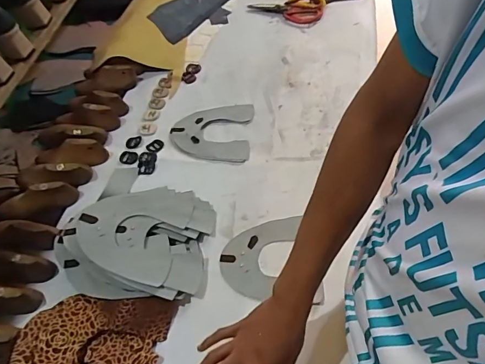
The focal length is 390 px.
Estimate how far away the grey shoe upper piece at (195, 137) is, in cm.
81.6
